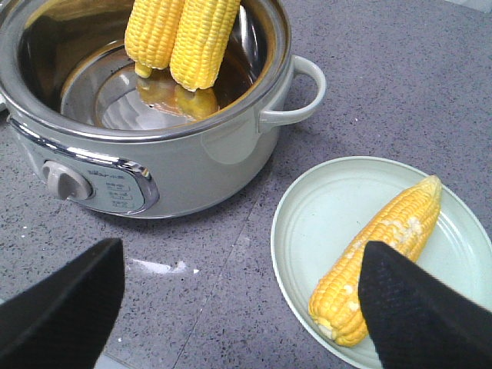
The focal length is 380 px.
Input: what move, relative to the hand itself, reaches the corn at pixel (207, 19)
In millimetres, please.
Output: 31 left, 76 up and 260 forward
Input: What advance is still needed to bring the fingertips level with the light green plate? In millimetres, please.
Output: 237
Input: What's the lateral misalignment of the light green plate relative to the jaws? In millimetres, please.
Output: 84 right
